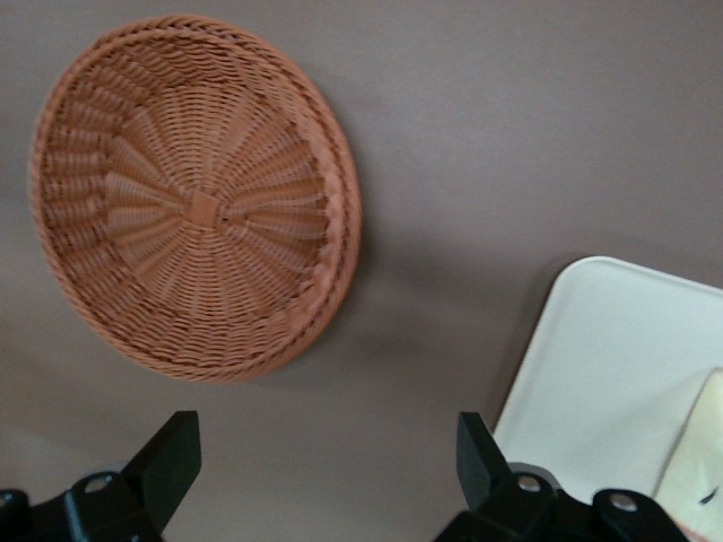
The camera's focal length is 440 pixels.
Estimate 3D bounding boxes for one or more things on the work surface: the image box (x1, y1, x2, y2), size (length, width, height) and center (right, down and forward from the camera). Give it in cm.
brown wicker basket: [29, 15, 360, 381], [27.9, 27.9, 5.9], [-13.6, -5.1, 37.8] cm

